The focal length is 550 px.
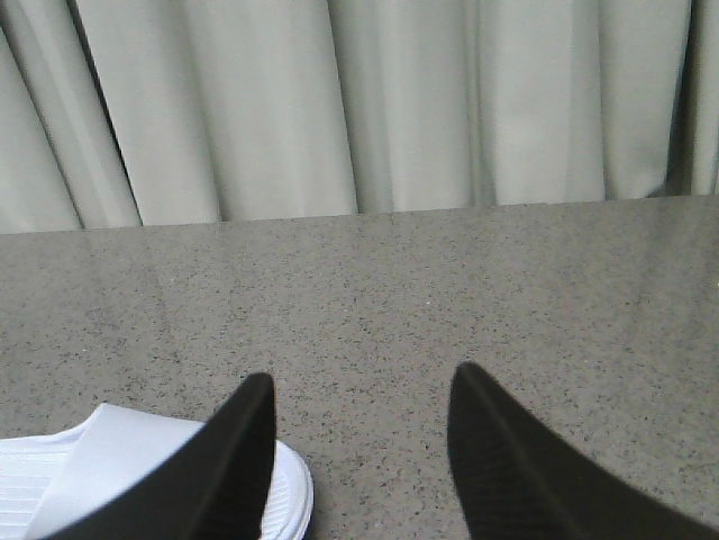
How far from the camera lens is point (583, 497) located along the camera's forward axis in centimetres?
6.8

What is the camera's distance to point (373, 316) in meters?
0.472

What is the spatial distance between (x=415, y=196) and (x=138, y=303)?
1.062 ft

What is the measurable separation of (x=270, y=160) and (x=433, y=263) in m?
0.238

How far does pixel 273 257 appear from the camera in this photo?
57.9 cm

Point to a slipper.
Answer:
[123,478]

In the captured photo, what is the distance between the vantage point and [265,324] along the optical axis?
473 mm

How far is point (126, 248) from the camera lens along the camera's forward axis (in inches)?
24.46

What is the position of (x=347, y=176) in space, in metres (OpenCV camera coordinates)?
(-0.019, -0.096, 0.644)

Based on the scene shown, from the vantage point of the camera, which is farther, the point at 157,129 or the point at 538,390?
the point at 157,129

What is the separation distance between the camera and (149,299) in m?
0.521

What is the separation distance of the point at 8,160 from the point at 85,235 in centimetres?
11.9

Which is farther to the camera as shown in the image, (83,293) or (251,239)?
(251,239)

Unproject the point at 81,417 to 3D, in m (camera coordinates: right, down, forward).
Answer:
(-0.198, 0.112, 0.390)

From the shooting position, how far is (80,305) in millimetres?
521

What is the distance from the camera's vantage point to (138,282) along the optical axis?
55.0 centimetres

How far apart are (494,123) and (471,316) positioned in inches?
10.47

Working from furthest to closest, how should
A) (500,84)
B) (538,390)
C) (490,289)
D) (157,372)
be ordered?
(500,84), (490,289), (157,372), (538,390)
